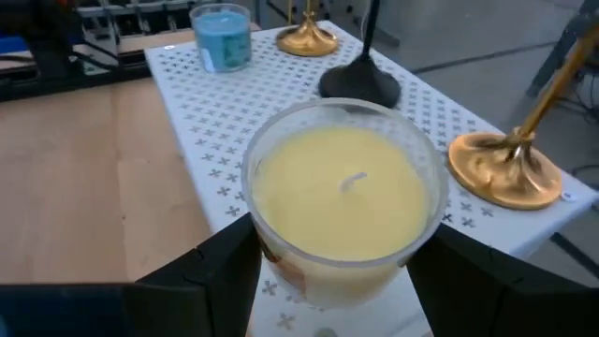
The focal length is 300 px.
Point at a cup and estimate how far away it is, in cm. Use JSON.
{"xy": [219, 19], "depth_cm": 25.8}
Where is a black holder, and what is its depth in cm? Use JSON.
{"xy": [357, 80], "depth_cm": 23.8}
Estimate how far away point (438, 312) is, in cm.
7.9
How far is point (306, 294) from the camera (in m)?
0.089
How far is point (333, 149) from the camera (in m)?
0.090
